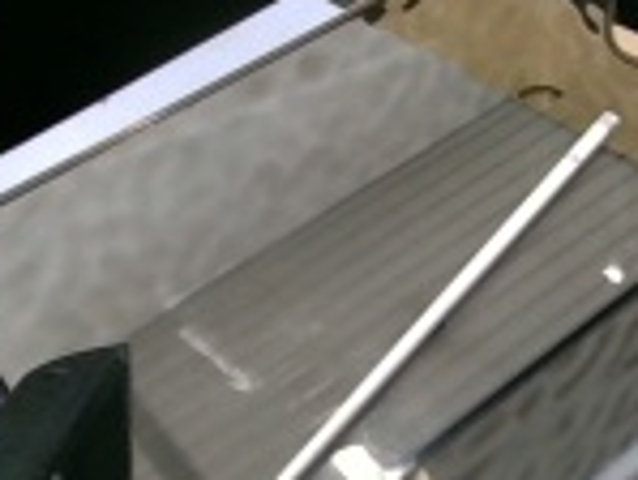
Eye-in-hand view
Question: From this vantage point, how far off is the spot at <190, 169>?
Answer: approximately 31.7 centimeters

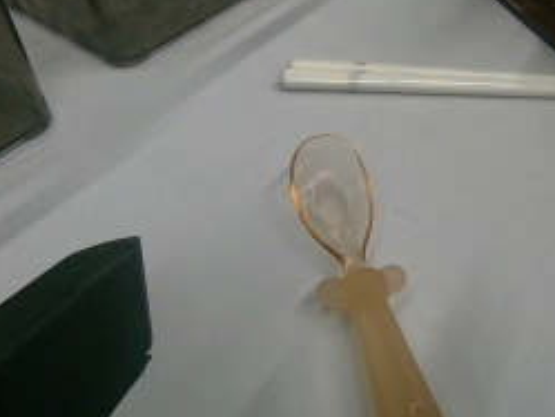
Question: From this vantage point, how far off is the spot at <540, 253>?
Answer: approximately 16.2 centimeters

